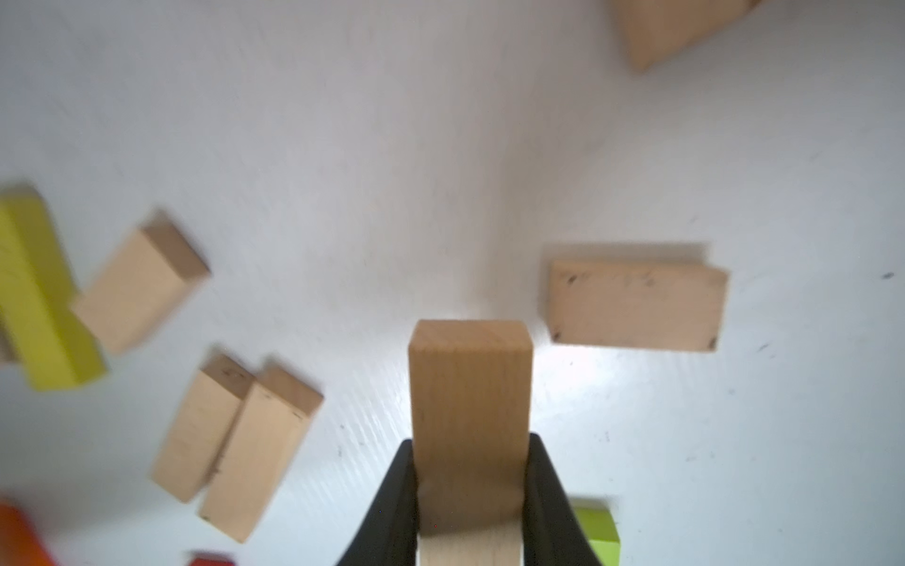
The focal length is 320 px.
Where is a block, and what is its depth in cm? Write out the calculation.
Pixel: (623, 305)
Endpoints: (549, 300), (723, 309)
Size in the image = √((723 - 549)² + (309 - 300)²) = 174 px
Actual size ≈ 6.1 cm
Distance from the camera = focal length · actual size / size in the image = 320 · 6.1 / 174 = 11.2 cm
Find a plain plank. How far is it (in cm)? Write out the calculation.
Pixel: (469, 358)
Endpoints: (413, 428), (528, 428)
Size in the image = 528 - 413 = 115 px
Actual size ≈ 2.7 cm
Distance from the camera = focal length · actual size / size in the image = 320 · 2.7 / 115 = 7.5 cm
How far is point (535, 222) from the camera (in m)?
0.128
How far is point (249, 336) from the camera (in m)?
0.153
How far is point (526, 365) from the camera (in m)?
0.072
